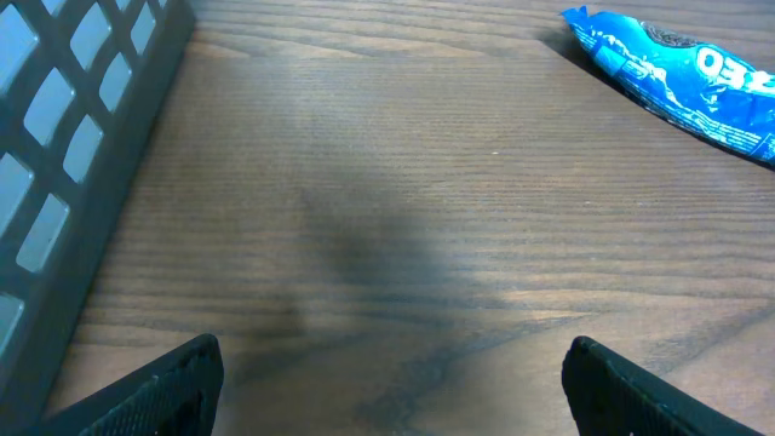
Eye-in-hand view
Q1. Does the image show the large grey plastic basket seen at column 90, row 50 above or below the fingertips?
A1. In the image, the large grey plastic basket seen at column 90, row 50 is above the fingertips.

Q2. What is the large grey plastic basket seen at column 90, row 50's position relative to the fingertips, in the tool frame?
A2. It's 11.2 centimeters left, 6.5 centimeters up and 8.8 centimeters forward.

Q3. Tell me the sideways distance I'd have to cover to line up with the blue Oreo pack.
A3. Best guess: 18.3 centimeters right.

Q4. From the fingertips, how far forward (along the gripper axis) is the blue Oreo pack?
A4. Something like 17.8 centimeters.

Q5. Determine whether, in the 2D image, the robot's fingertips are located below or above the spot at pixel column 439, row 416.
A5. The robot's fingertips appear above the spot at pixel column 439, row 416 in the 2D image.

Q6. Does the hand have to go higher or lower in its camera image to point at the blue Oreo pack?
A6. Direction: up.

